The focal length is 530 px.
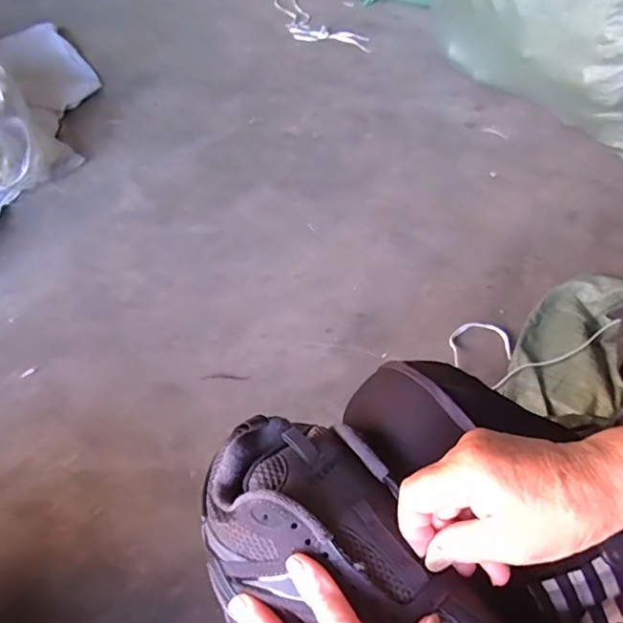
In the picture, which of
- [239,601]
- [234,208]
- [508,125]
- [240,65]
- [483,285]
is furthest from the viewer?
[240,65]

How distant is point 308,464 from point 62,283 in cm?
84.0

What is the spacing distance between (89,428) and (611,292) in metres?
0.894

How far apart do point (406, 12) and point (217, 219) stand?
1.017m

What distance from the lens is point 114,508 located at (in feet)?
2.490

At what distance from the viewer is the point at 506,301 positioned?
3.158 ft

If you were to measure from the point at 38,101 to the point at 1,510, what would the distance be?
0.961m

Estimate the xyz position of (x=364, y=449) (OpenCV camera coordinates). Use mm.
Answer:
(35, 88, 335)

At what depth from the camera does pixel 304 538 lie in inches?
11.30

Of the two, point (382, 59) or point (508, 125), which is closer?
point (508, 125)

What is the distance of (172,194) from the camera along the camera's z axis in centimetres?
117.9

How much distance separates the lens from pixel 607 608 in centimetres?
31.4

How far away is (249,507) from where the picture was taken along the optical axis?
0.973 feet

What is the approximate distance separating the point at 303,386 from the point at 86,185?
0.684 metres

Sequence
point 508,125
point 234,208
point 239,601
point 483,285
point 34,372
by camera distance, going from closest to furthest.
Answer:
1. point 239,601
2. point 34,372
3. point 483,285
4. point 234,208
5. point 508,125

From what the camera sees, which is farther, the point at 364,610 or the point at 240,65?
the point at 240,65

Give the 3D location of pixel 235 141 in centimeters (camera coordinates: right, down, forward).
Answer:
(-17.6, -39.6, 126.9)

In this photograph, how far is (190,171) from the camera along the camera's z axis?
121.8 cm

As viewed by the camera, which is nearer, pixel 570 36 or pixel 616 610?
pixel 616 610

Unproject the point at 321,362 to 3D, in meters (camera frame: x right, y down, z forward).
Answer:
(0.017, 0.085, 0.889)

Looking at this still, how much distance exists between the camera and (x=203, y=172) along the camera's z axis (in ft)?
3.981

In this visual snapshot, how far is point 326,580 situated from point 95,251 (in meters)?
0.938

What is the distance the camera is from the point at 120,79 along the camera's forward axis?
1.463 m
